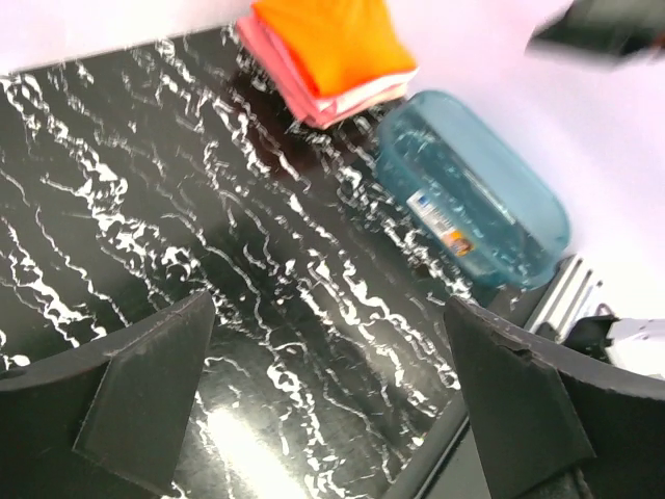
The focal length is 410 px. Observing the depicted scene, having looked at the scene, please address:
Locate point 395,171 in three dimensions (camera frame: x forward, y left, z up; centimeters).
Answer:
(63.3, -9.6, 12.8)

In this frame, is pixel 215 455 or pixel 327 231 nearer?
pixel 215 455

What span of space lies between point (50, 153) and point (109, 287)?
0.622 ft

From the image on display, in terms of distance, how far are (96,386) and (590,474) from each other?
0.090m

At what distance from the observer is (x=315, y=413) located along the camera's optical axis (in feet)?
1.583

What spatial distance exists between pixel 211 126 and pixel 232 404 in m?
0.395

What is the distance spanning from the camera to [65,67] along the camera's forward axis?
548mm

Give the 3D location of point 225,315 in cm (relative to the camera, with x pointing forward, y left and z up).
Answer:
(49.0, 13.1, -7.5)

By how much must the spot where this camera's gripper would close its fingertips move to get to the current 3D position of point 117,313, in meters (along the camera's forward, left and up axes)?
(0.294, 0.236, -0.047)

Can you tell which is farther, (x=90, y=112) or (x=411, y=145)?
(x=411, y=145)

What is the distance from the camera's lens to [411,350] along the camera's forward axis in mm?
574

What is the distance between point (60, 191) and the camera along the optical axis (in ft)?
1.555

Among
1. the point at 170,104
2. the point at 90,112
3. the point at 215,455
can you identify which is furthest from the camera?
the point at 170,104

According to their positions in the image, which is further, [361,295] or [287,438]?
[361,295]

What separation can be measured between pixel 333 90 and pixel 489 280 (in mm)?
384

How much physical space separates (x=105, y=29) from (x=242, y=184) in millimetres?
285

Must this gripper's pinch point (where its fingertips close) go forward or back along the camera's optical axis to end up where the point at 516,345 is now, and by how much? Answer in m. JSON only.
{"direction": "back", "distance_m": 0.052}

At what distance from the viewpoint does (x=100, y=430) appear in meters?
0.078

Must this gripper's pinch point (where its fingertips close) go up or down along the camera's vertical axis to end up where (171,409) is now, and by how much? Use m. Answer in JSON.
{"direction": "down", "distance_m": 0.024}

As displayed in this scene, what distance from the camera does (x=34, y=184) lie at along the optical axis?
0.466m

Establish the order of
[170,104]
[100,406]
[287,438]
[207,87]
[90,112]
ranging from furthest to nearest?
1. [207,87]
2. [170,104]
3. [90,112]
4. [287,438]
5. [100,406]

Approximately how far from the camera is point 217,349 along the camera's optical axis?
0.469 meters

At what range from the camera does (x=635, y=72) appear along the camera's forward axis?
618 mm

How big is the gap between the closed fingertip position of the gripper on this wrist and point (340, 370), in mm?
391

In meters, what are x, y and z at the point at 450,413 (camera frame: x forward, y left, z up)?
(0.559, -0.161, -0.222)

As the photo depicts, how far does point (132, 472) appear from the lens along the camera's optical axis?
9.1cm

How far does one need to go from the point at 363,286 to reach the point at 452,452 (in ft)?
0.823
